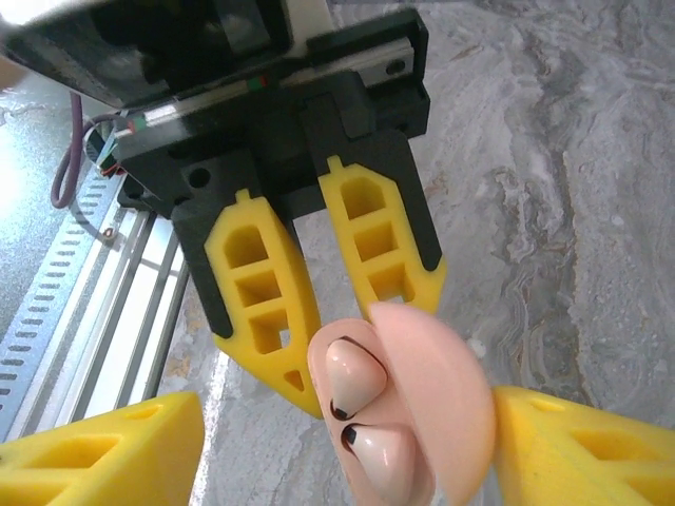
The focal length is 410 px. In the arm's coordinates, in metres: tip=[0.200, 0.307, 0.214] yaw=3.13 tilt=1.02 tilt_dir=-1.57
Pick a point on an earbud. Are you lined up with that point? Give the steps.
Earbud: at (357, 376)
Going straight down, the gripper lands at: (343, 410)
Error right in the image ≈ 0.003 m
Error up in the image ≈ 0.007 m
Image right, in the arm's axes = (cos(yaw), sin(yaw)) = (cos(3.13), sin(3.13)) = (-1.000, 0.012)
Image up, in the arm's axes = (-sin(yaw), cos(yaw)) = (-0.012, -1.000)
Move = error right * image right + error up * image up = 0.003 * (-1.000, 0.012) + 0.007 * (-0.012, -1.000) = (-0.003, -0.007) m
New position = tip + move = (0.200, 0.307) + (-0.003, -0.007) = (0.197, 0.300) m
Distance to move = sqrt((-0.003)^2 + (-0.007)^2) = 0.008 m
Lined up (within 0.02 m)? 0.008 < 0.02, so yes
